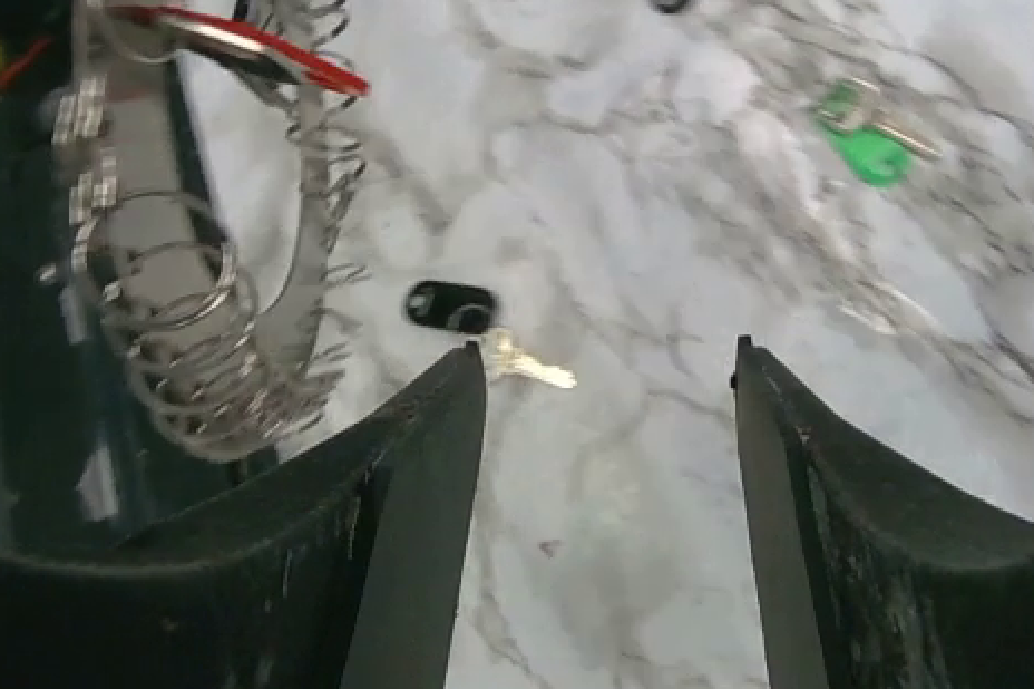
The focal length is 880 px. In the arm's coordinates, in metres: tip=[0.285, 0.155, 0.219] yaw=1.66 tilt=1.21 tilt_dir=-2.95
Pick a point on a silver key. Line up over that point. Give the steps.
Silver key: at (509, 357)
Spot straight below the gripper: (782, 465)
Gap right in the image ≈ -0.117 m
Gap up in the image ≈ 0.051 m
Image right, in the arm's axes = (cos(yaw), sin(yaw)) = (cos(1.66), sin(1.66)) = (-0.089, 0.996)
Image up, in the arm's axes = (-sin(yaw), cos(yaw)) = (-0.996, -0.089)
Move = gap right × image right + gap up × image up = -0.117 × (-0.089, 0.996) + 0.051 × (-0.996, -0.089) = (-0.040, -0.121) m
Target = tip + move = (0.285, 0.155) + (-0.040, -0.121) = (0.245, 0.034) m
Length of the move = √((-0.040)² + (-0.121)²) = 0.127 m
Lined up before moving (within 0.02 m)? 0.127 ≥ 0.02, so no
